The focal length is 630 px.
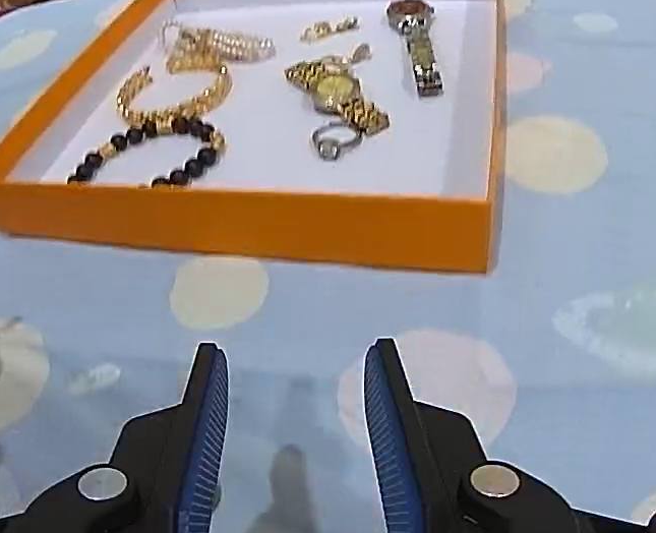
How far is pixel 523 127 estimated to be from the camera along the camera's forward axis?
0.246 meters

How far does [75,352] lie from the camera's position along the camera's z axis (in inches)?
8.08

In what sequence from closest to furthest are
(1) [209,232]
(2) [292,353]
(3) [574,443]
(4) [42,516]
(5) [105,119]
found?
(4) [42,516] → (3) [574,443] → (2) [292,353] → (1) [209,232] → (5) [105,119]

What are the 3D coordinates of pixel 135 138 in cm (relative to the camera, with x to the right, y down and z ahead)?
(-9.0, -5.9, 28.2)

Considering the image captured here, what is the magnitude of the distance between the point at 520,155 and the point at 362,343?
10.2 centimetres

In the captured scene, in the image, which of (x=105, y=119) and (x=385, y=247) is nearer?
(x=385, y=247)

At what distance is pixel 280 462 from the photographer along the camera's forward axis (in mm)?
168

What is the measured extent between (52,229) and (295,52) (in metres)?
0.158

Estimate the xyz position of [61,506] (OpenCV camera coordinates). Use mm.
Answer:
(-34, 32, 73)

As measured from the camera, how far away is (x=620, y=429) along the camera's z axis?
0.155 metres

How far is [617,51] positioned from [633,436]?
200 millimetres

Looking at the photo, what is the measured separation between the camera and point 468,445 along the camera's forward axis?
0.093 meters

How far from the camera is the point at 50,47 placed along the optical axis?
15.34 inches

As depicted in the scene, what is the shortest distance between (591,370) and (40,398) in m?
0.174

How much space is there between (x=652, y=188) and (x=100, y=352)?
0.672ft

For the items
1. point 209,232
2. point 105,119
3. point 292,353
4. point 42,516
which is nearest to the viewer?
point 42,516

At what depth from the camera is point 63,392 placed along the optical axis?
7.66 inches

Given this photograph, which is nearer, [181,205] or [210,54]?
[181,205]

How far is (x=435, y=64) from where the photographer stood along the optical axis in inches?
10.68

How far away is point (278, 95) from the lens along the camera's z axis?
293 mm

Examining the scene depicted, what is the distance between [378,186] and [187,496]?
17.1 cm

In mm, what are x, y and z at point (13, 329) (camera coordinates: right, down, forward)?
(-118, 26, 217)

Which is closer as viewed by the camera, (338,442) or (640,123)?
(338,442)
